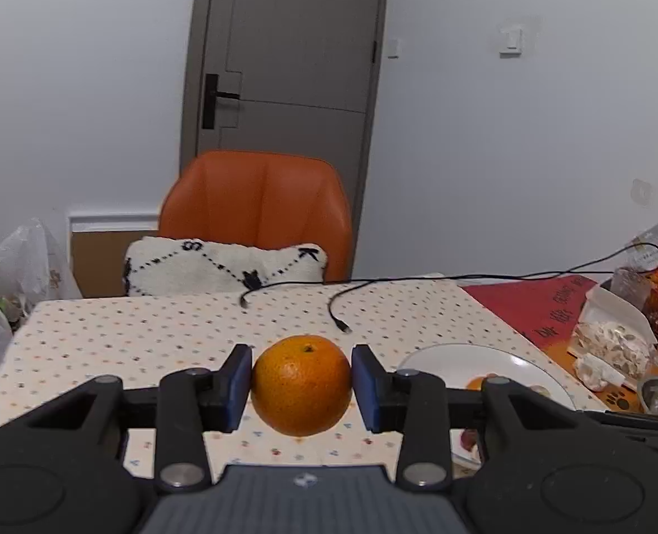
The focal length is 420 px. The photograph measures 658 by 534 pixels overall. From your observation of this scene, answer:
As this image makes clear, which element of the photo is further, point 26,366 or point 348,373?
point 26,366

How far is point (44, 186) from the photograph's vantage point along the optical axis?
1.405 meters

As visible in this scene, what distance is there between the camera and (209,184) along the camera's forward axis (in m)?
0.995

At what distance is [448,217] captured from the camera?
146.3 cm

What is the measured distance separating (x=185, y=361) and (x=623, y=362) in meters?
0.590

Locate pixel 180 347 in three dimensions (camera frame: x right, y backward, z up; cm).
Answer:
(-17.6, -46.6, -9.7)

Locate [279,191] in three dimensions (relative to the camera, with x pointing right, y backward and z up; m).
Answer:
(-0.124, -1.026, 0.189)

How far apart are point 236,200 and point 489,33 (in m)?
1.002

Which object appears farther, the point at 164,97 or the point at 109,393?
the point at 164,97

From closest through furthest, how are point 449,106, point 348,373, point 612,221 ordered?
point 348,373 → point 612,221 → point 449,106

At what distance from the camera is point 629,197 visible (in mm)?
807

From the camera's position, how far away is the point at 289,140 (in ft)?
5.818

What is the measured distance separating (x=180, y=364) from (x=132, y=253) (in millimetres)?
562

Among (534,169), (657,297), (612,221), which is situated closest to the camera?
(657,297)

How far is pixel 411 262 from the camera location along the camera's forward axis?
5.513ft

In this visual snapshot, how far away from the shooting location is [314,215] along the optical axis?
3.290ft

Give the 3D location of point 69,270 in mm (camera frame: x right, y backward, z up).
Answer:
(-1046, -1439, -18)

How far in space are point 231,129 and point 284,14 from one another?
1.863ft

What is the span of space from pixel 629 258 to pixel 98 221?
72.25 inches

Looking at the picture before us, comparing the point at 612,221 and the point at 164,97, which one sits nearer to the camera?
the point at 612,221

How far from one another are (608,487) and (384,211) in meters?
1.833

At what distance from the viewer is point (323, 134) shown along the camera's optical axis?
1.825 m

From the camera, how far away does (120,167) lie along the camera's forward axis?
60.04 inches
